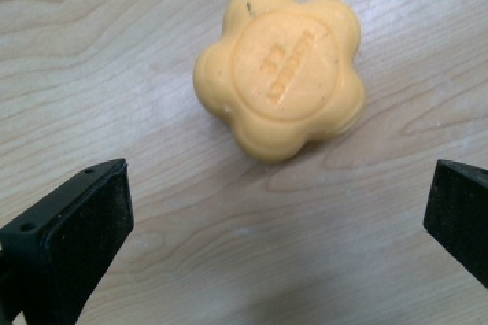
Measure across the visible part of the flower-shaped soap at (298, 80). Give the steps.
Physical size: about 5.9 cm
Opposite edges: (193, 80), (359, 80)
Size in pixels = 359 - 193 = 166 px
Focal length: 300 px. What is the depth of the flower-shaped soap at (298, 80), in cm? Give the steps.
Distance = focal length * physical size / size in pixels = 300 * 5.9 / 166 = 10.7 cm
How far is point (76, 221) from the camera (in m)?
0.07
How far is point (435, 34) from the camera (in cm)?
12.9
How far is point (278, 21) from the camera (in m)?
0.10
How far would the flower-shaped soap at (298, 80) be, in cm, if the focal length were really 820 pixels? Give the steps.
Distance = focal length * physical size / size in pixels = 820 * 5.9 / 166 = 29.1 cm
